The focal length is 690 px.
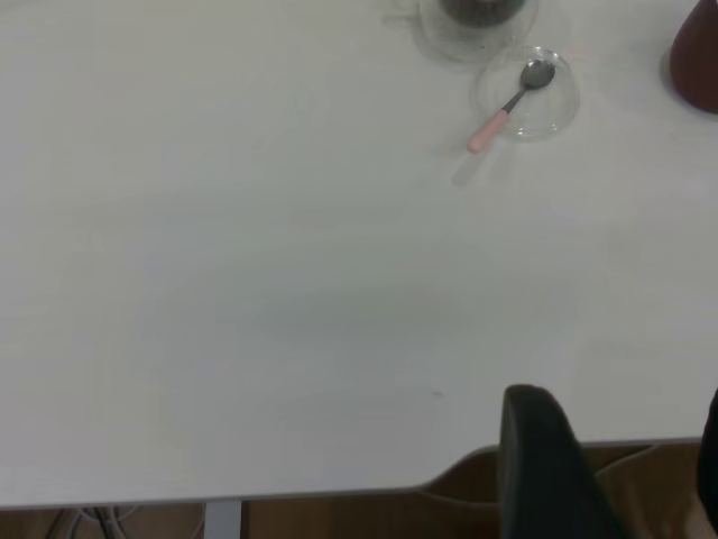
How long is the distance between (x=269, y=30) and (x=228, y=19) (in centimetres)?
4.1

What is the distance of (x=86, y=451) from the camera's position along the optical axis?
463 mm

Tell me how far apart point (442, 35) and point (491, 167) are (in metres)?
0.14

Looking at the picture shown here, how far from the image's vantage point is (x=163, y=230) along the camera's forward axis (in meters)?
0.53

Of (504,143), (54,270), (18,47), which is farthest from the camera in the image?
(18,47)

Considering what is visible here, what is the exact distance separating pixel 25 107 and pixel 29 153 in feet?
0.16

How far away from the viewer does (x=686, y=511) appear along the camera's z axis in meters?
1.16

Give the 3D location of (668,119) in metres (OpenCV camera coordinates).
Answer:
(0.249, -0.131, 0.574)

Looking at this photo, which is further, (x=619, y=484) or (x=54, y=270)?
(x=619, y=484)

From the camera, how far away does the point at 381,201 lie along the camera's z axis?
0.54 metres

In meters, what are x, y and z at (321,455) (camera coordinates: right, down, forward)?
(-0.030, 0.119, 0.460)

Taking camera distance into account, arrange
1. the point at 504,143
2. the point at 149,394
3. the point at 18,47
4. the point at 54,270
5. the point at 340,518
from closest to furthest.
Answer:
the point at 149,394 → the point at 54,270 → the point at 504,143 → the point at 18,47 → the point at 340,518

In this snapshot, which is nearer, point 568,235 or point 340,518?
point 568,235

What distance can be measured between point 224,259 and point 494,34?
0.31 metres

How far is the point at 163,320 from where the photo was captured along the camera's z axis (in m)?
0.50

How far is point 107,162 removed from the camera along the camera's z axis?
0.56 m

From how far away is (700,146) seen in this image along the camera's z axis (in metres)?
0.56

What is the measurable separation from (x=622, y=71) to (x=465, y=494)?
2.640 ft

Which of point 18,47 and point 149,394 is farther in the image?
point 18,47

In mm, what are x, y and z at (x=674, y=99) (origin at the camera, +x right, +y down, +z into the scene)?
(259, -150, 583)

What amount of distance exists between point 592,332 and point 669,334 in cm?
5.3

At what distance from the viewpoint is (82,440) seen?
1.528 ft

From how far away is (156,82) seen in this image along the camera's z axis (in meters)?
0.60
